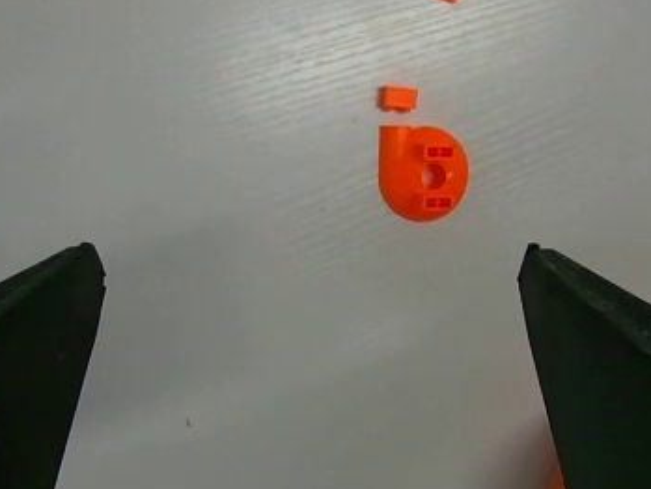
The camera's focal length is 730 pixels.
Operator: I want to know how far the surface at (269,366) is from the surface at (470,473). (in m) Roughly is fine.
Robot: Around 0.12 m
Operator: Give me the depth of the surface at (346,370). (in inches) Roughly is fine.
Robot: Around 14 in
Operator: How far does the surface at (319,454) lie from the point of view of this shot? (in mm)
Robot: Around 370 mm
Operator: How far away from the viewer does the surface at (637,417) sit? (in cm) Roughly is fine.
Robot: Around 9 cm
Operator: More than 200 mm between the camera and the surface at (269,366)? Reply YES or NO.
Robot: YES
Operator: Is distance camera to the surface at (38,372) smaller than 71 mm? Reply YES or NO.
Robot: NO
